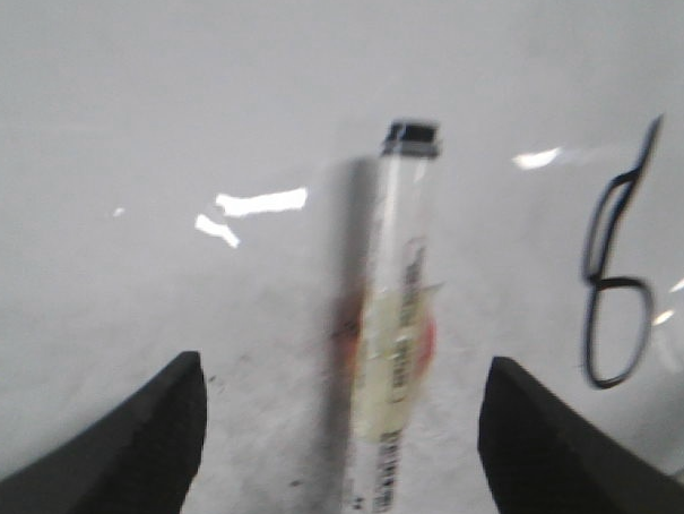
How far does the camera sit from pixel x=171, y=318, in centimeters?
14.8 cm
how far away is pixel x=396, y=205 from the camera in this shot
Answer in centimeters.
14.4 cm
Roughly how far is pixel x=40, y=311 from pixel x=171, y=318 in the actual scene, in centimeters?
3.0 cm
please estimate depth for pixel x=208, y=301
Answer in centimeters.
15.1 cm
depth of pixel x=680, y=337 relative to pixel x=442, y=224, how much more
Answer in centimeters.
6.4 cm
